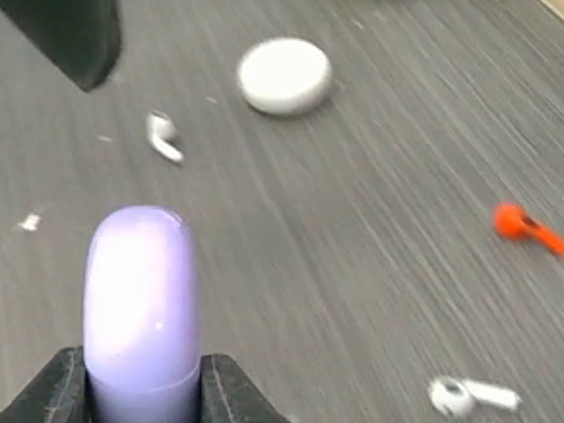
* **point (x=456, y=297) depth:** 34.2 cm
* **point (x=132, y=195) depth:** 40.3 cm
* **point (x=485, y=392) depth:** 30.6 cm
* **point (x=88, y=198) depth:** 40.4 cm
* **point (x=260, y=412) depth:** 10.7 cm
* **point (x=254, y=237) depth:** 37.5 cm
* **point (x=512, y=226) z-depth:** 35.2 cm
